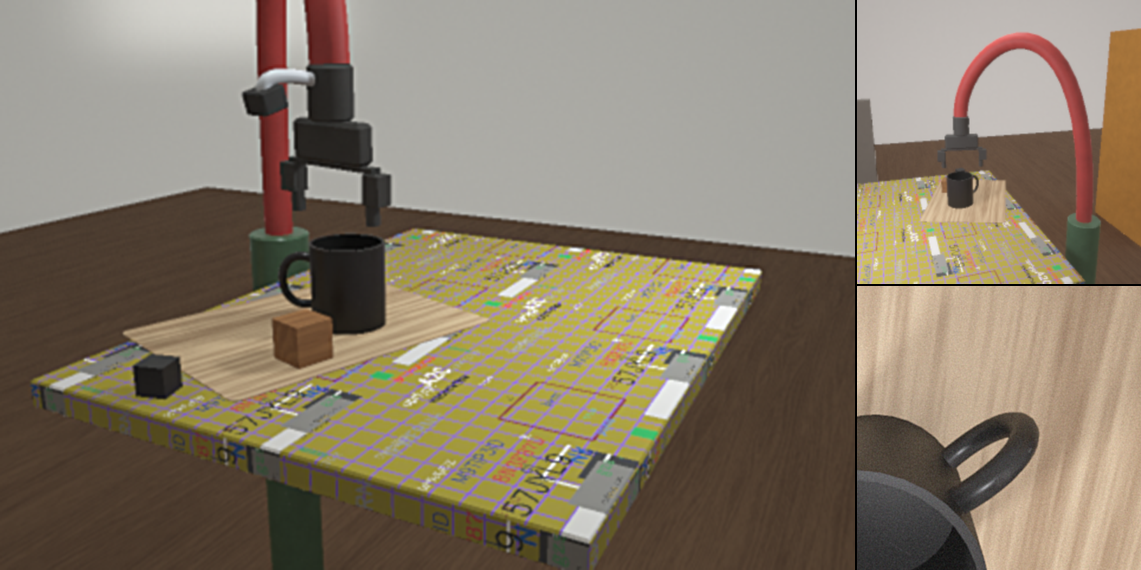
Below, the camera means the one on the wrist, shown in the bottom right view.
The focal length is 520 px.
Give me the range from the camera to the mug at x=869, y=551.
Close to 24.2 cm.
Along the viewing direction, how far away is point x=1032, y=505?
Somewhere near 25.5 cm.
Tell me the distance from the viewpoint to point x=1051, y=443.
Roughly 25.0 cm from the viewpoint.
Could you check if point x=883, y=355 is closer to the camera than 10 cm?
no
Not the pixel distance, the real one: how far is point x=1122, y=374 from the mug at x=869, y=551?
roughly 14.3 cm
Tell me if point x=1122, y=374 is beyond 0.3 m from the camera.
no
